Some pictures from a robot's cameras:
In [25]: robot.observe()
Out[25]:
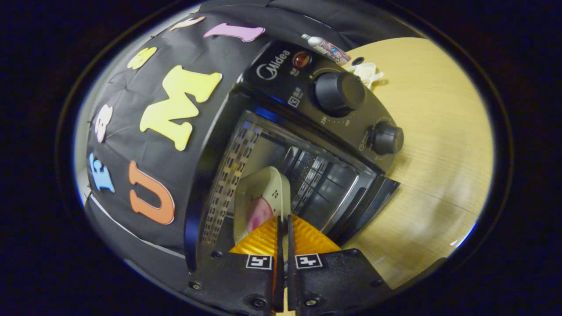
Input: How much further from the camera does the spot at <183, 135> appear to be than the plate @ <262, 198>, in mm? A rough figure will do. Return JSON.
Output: {"result_mm": 216}
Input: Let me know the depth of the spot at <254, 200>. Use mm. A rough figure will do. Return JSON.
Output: {"result_mm": 197}
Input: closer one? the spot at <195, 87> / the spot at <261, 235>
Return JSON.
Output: {"result": "spot at <261, 235>"}
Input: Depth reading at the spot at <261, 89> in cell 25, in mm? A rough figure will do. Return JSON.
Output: {"result_mm": 71}
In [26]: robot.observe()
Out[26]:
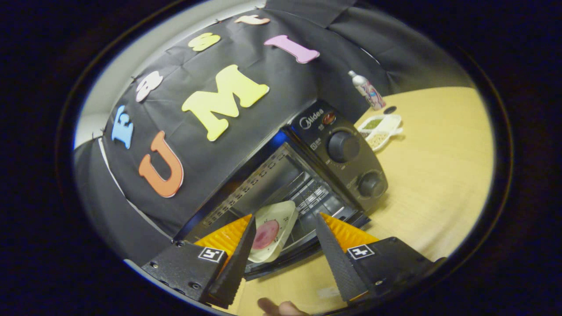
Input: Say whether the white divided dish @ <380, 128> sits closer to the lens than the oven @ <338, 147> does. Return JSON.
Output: {"result": false}
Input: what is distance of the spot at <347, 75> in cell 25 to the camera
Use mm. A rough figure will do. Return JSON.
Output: {"result_mm": 66}
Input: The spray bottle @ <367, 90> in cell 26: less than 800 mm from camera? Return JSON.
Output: {"result": true}
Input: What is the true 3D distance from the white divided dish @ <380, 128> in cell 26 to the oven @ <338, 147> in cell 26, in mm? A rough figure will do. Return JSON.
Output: {"result_mm": 299}
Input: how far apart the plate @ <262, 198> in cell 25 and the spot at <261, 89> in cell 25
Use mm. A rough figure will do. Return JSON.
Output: {"result_mm": 153}
